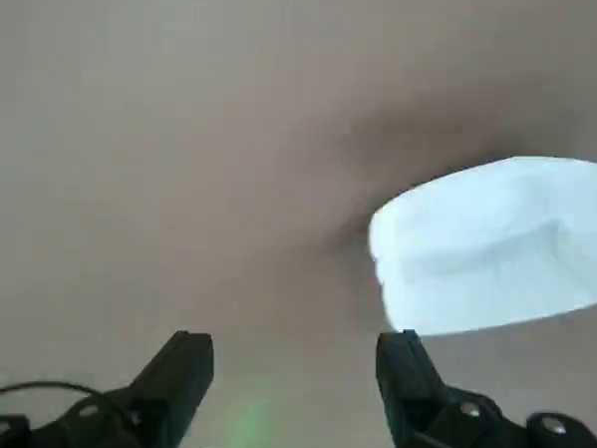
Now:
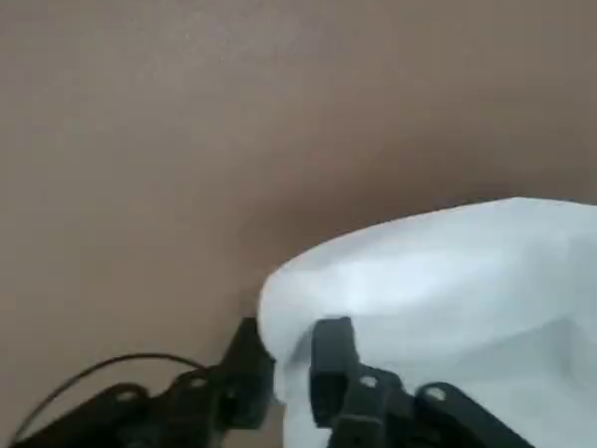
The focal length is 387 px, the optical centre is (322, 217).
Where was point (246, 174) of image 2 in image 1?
[352, 151]
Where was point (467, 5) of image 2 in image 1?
[494, 30]
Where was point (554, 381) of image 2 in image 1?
[550, 261]
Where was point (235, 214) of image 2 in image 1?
[346, 176]
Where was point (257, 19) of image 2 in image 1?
[356, 53]
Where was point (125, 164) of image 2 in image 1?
[274, 152]
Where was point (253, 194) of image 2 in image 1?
[357, 163]
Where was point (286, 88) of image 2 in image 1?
[376, 95]
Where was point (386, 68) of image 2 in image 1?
[440, 76]
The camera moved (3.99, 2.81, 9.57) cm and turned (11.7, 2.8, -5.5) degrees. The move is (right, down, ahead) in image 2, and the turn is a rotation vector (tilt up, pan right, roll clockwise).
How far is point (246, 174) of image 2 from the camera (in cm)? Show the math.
Match in image 1: (352, 151)
Lens distortion: small
Corrected for the turn = (352, 151) rotated by (-11.7, -2.8, 5.5) degrees = (335, 233)
Shift in x = 335 - 246 = 89 px
Pixels from centre = 335 - 322 = 13 px
Depth = (focal length * move right - pixels from centre * move ahead) / shift = (387 * 3.99 - 13 * 9.57) / 89 = (1544.13 - 124.41) / 89 = 1419.72 / 89 = 16.0 cm
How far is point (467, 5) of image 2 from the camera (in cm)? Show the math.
Match in image 1: (494, 30)
Lens distortion: small
Corrected for the turn = (494, 30) rotated by (-11.7, -2.8, 5.5) degrees = (473, 137)
Shift in y = 137 - 5 = 132 px
Pixels from centre = 137 - 217 = -80 px
Depth = (focal length * move down - pixels from centre * move ahead) / shift = (387 * 2.81 - (-80) * 9.57) / 132 = (1087.47 - (-765.6)) / 132 = 1853.07 / 132 = 14.0 cm
